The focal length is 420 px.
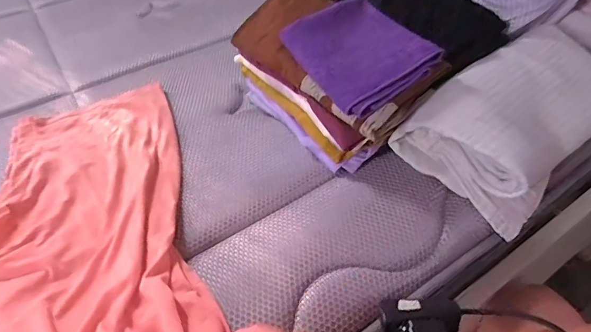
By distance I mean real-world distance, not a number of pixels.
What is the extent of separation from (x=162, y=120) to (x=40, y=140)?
0.564 ft

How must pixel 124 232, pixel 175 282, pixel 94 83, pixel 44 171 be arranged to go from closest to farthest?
pixel 175 282 → pixel 124 232 → pixel 44 171 → pixel 94 83

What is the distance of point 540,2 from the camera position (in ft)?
1.74

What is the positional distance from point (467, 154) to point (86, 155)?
1.639ft

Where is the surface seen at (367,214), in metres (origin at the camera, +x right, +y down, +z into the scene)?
(0.086, 0.058, 0.498)

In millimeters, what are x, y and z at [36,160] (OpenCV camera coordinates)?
(-352, -8, 582)

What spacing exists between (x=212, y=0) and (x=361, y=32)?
0.53 m

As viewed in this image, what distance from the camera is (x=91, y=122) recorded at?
2.113 feet

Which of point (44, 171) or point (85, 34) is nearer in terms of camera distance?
point (44, 171)

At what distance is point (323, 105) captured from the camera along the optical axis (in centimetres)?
51.3

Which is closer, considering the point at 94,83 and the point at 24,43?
the point at 94,83

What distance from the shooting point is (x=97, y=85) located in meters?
0.75

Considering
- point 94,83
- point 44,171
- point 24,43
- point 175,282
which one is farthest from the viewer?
point 24,43

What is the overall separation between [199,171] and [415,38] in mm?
321

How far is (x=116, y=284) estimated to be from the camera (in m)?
0.43

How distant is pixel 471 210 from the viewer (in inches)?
18.83

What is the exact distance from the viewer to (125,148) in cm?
58.9

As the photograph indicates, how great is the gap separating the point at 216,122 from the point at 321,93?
0.21 meters

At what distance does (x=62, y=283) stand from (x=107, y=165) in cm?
17.5

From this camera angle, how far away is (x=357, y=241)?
0.47m

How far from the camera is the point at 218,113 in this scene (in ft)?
2.19

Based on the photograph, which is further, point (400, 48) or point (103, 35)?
point (103, 35)

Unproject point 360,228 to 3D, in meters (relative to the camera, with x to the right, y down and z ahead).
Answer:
(0.076, 0.073, 0.481)
